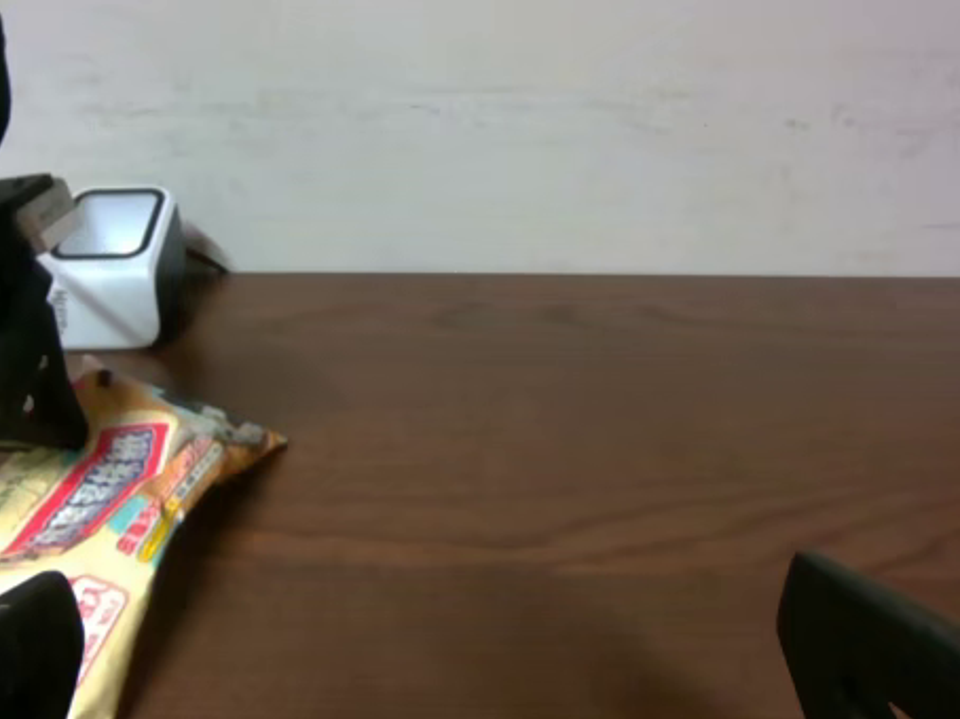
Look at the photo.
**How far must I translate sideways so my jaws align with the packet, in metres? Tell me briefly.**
Maybe 0.147m to the left.

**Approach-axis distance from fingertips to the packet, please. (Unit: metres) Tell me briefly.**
About 0.169m.

